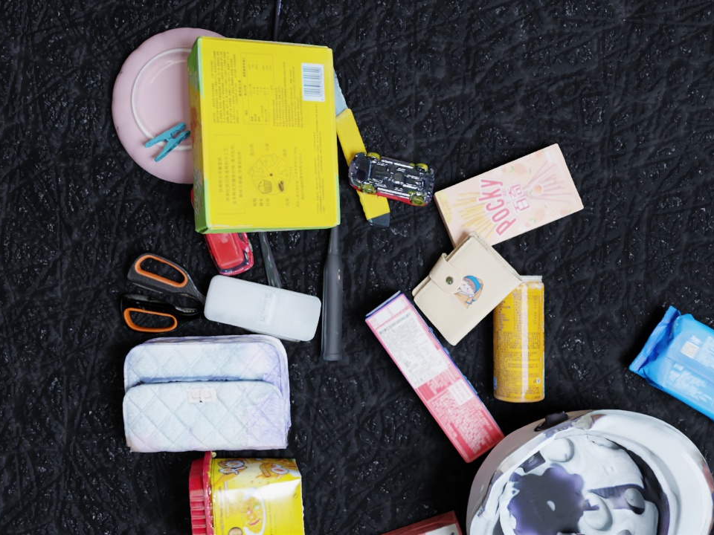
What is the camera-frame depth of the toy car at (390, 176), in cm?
81.0
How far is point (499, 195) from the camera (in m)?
0.801
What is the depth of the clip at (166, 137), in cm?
79.9
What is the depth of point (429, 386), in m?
0.776
